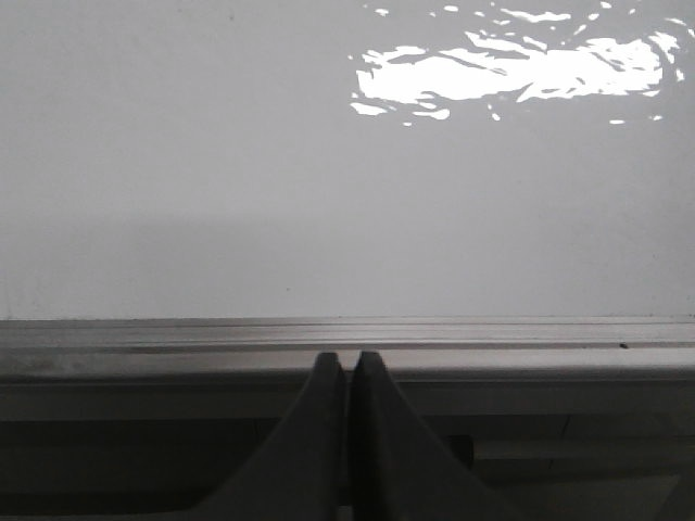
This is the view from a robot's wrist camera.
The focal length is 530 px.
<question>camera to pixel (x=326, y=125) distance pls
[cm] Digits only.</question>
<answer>20.3</answer>
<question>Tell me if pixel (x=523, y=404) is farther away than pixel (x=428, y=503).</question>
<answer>yes</answer>
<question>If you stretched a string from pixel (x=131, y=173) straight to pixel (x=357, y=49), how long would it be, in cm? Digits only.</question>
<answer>9.8</answer>
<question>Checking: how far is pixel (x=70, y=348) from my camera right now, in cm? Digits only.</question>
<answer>18.5</answer>
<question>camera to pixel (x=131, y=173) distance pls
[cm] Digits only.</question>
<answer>20.0</answer>
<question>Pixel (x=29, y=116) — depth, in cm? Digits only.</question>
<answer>20.2</answer>
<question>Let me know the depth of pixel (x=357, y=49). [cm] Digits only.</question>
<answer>20.8</answer>
